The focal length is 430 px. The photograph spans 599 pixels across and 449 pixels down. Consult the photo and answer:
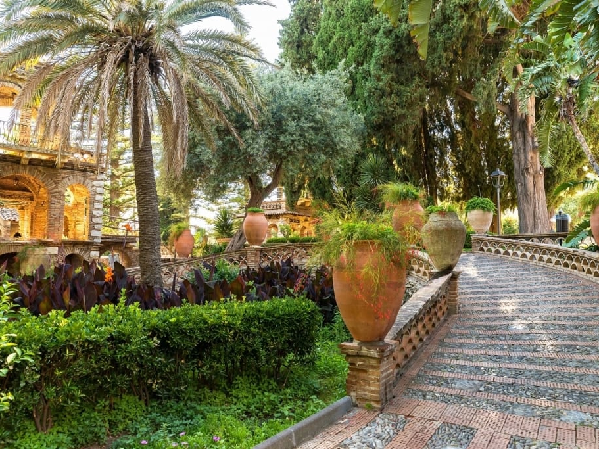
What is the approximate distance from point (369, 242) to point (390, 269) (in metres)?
0.39

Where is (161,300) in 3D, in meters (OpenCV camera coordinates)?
(-2.22, 1.21, 6.87)

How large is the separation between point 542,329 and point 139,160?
8953 mm

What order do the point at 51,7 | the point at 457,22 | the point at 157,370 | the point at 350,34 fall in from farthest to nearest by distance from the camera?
the point at 350,34
the point at 457,22
the point at 51,7
the point at 157,370

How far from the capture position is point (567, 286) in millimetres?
9300

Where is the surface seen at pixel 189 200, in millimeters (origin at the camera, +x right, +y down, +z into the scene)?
(-5308, -1139, 20555)

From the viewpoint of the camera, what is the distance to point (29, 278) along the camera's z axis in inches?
321

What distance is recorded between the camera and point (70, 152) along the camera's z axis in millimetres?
18901

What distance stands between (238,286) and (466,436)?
3714 mm

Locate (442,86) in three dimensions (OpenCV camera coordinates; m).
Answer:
(6.98, -6.75, 20.77)

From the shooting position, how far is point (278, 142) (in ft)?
57.9

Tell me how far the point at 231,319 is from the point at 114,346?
1.18 metres

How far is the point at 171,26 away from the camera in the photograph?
10000 millimetres

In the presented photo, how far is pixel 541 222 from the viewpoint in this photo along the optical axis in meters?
19.2

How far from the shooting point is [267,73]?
1875cm

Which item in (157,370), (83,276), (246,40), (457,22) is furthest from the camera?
(457,22)

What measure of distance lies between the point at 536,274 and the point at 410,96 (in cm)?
1128

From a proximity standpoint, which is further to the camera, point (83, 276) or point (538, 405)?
point (83, 276)

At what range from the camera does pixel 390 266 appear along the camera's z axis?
4.57 metres

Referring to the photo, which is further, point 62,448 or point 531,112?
point 531,112

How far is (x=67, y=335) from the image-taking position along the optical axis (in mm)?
3535

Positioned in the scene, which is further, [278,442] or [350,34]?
[350,34]

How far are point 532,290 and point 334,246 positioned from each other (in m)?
6.69
